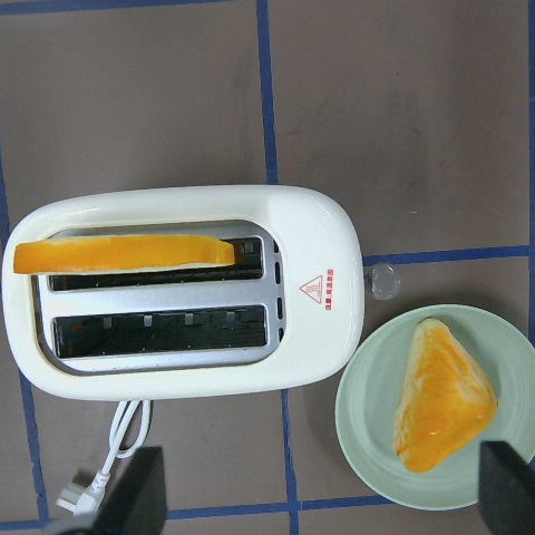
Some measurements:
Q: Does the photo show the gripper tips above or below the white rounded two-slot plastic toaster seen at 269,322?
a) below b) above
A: a
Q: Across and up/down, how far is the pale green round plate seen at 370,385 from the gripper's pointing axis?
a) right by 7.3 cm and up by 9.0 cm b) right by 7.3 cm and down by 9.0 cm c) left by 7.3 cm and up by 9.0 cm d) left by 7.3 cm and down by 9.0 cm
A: b
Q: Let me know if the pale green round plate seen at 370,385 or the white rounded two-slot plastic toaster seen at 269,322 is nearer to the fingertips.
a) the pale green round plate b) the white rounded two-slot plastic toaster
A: b
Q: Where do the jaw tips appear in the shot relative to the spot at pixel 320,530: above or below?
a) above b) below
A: a
